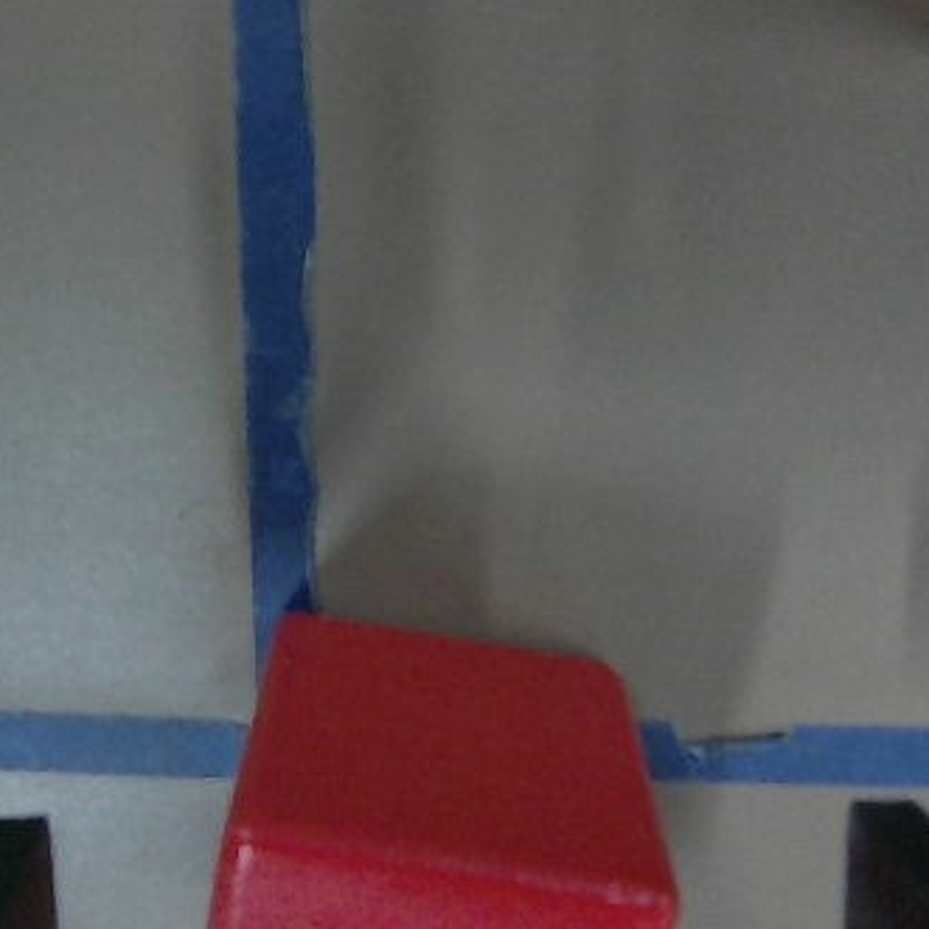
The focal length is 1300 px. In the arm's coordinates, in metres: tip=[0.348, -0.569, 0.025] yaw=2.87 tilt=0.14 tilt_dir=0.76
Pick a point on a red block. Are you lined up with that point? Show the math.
Red block: pixel (447, 865)
Going straight down, the gripper lands at: (442, 841)
Error right in the picture ~ 0.000 m
Error up in the picture ~ 0.009 m
Picture right, in the arm's axes = (cos(yaw), sin(yaw)) = (cos(2.87), sin(2.87)) = (-0.963, 0.268)
Picture up, in the arm's axes = (-sin(yaw), cos(yaw)) = (-0.268, -0.963)
Move = error right * picture right + error up * picture up = 0.000 * (-0.963, 0.268) + 0.009 * (-0.268, -0.963) = (-0.002, -0.009) m
New position = tip + move = (0.348, -0.569) + (-0.002, -0.009) = (0.346, -0.578) m
Length of the move = sqrt((-0.002)**2 + (-0.009)**2) = 0.009 m
Lined up (within 0.02 m)? 0.009 < 0.02, so yes
